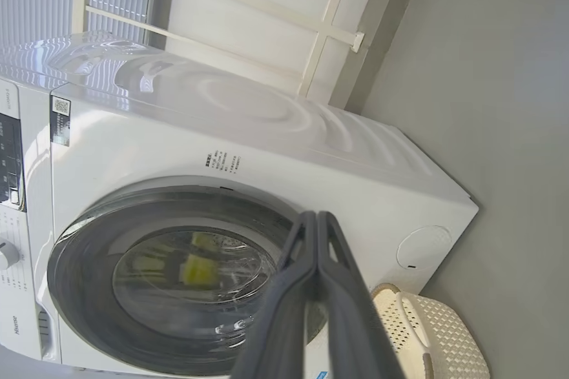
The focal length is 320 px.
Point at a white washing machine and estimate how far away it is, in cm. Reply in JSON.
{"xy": [150, 163], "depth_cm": 42.4}
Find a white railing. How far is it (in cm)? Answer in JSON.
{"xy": [79, 16], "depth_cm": 99.1}
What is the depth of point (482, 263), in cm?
52.8
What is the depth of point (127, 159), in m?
0.418
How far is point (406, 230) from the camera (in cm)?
53.7
